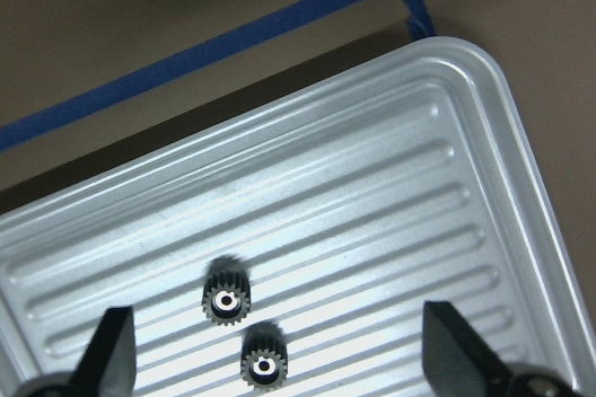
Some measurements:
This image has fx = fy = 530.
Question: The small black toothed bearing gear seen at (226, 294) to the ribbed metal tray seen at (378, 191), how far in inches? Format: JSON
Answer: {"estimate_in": 3.2}

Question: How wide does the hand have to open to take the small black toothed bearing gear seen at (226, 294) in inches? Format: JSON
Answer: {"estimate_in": 0.8}

